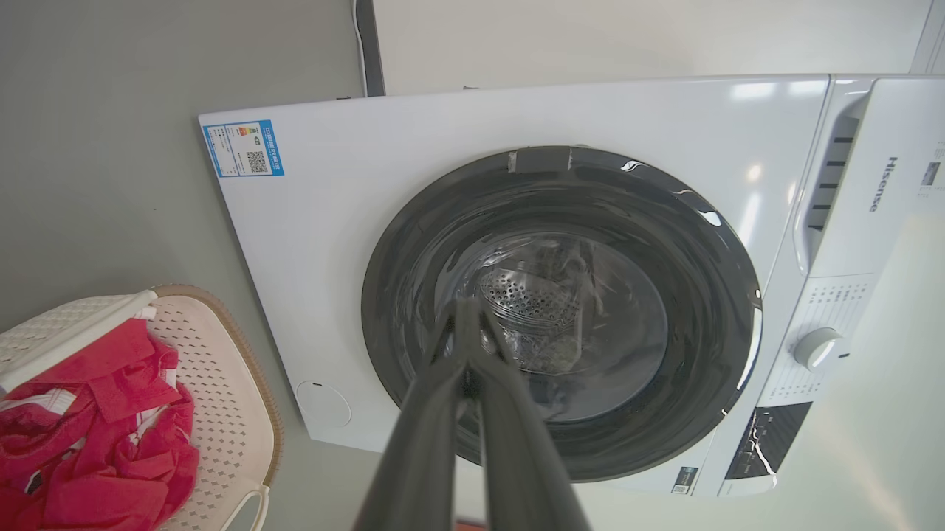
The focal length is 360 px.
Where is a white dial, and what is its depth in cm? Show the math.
Location: (815, 346)
Opposite edges: (802, 364), (836, 331)
Apparent size = √((836 − 802)² + (364 − 331)²) = 47 px
Real size ≈ 5.3 cm
Distance = focal length × real size ÷ apparent size = 360 × 5.3 ÷ 47 = 40.6 cm
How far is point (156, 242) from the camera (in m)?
0.41
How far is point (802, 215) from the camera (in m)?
0.36
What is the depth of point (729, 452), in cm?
48.4
